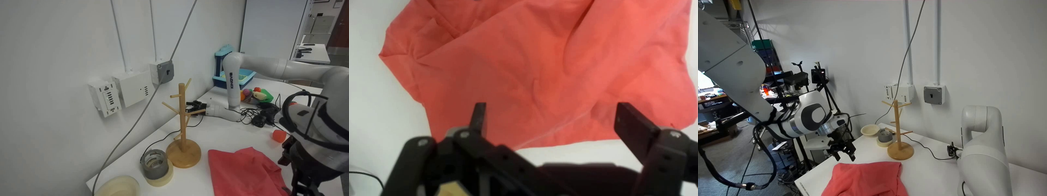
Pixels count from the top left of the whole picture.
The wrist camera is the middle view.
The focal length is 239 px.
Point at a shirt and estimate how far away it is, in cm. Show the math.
Location: (515, 69)
Edges: (381, 59), (686, 50)
Span in pixels = sqrt((686 - 381)^2 + (59 - 50)^2) = 305 px
Real span: about 41.1 cm
Depth = focal length * real span / span in pixels = 239 * 41.1 / 305 = 32.2 cm
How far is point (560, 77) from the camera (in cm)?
32.0
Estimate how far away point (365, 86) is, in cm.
42.5
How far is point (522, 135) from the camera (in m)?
0.336
